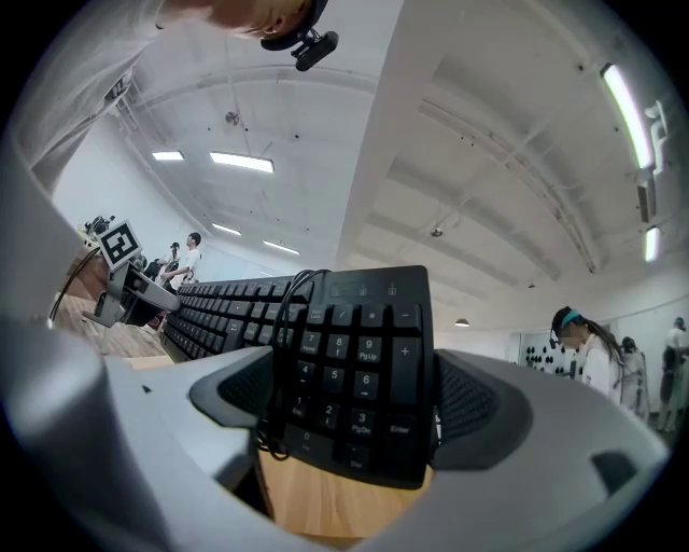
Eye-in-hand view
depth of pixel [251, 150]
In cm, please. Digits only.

244.9

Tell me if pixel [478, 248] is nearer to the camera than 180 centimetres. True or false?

False.

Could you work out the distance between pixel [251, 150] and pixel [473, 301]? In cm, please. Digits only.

789.3

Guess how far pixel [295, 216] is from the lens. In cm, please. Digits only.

432.3

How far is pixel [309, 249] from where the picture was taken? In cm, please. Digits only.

583.7

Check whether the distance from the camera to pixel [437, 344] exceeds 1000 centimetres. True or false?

False.

